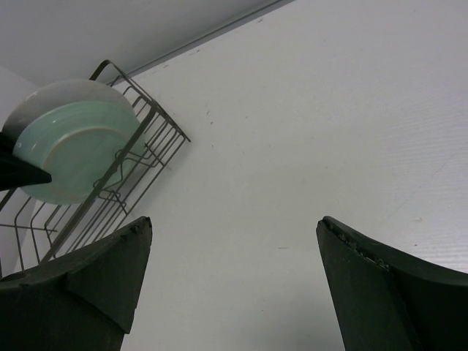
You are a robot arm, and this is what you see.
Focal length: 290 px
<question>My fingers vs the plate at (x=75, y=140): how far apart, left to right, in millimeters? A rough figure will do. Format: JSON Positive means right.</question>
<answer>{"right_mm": -227}</answer>
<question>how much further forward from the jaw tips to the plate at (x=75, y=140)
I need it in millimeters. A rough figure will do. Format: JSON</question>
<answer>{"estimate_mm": 231}</answer>
